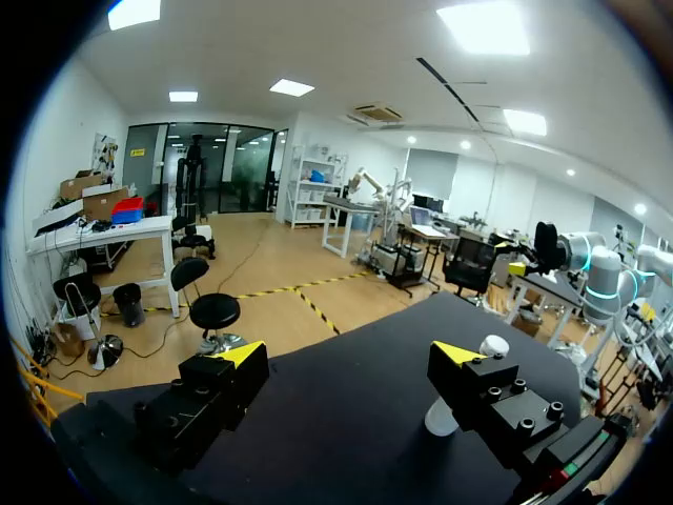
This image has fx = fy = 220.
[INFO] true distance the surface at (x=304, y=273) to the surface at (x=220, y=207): 3.6 m
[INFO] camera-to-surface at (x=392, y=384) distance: 0.4 m
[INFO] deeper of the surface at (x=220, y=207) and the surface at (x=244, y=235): the surface at (x=220, y=207)
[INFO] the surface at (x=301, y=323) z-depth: 1.7 m
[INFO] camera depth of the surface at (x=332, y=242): 3.8 m
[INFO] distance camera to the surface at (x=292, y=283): 2.3 m
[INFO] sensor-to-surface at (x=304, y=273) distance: 2.6 m
